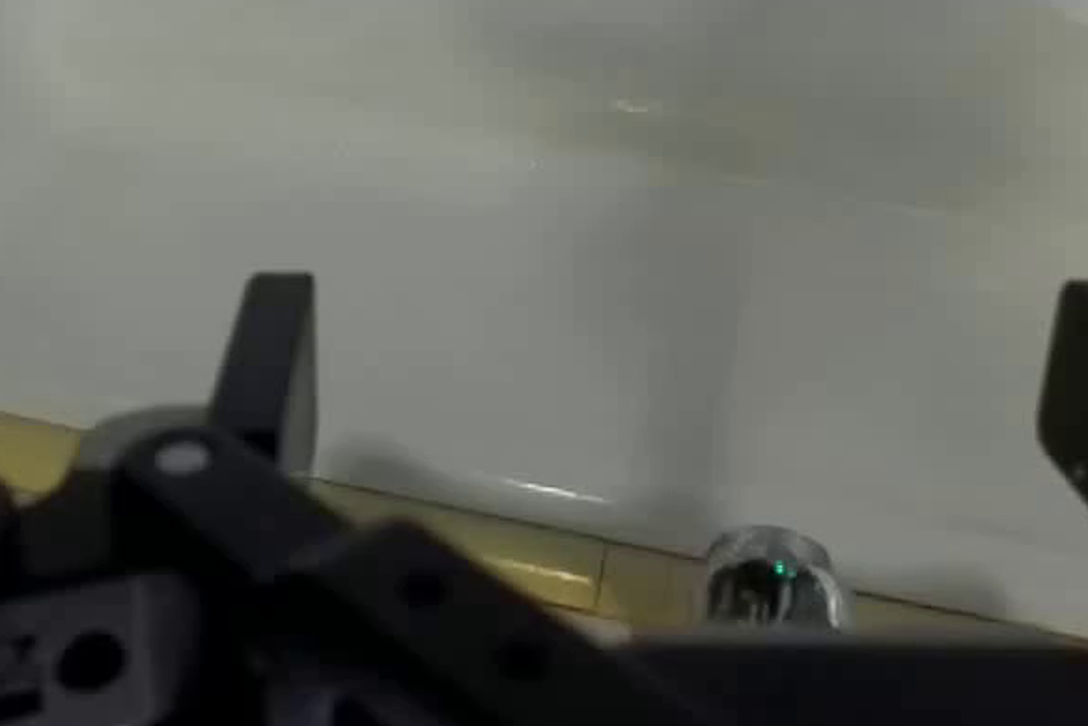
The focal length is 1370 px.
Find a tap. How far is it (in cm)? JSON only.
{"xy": [773, 577], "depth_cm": 23.0}
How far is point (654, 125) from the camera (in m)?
0.60
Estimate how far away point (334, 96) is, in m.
0.63
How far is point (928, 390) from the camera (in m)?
0.55
